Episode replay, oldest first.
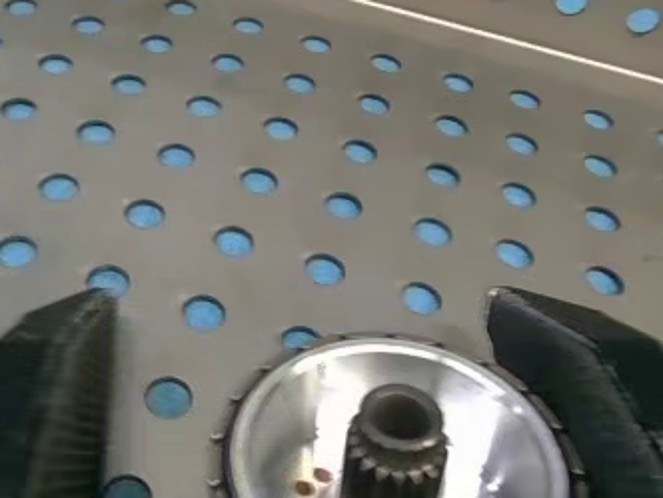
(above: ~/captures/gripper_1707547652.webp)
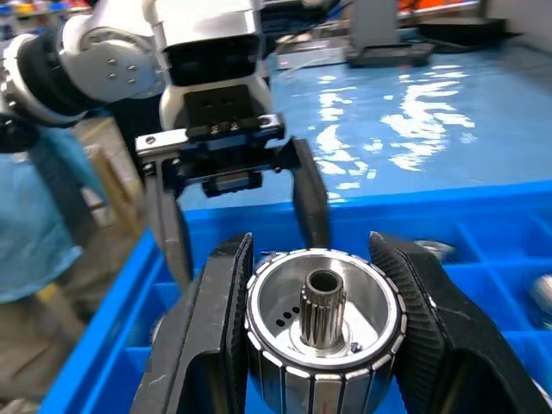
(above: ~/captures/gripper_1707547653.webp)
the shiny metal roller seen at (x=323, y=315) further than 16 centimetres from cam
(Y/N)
N

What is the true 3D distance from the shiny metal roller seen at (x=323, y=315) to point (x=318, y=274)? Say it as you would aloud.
One centimetre

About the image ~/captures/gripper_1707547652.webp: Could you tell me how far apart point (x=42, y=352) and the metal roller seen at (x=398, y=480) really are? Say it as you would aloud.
Four centimetres

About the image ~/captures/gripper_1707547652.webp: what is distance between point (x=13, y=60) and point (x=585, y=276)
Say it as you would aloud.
Eleven centimetres

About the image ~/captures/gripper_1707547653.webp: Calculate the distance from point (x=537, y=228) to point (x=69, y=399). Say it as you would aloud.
Thirty centimetres

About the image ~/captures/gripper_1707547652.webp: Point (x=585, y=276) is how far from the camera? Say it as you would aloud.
Fourteen centimetres

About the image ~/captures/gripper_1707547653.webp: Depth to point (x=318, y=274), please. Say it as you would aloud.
Seven centimetres

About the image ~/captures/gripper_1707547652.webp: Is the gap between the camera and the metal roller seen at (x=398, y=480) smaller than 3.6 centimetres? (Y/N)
N

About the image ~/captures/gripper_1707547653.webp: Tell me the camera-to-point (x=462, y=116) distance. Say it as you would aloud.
Fifty-three centimetres

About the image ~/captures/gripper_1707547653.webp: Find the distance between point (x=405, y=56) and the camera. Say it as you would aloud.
Eighty centimetres

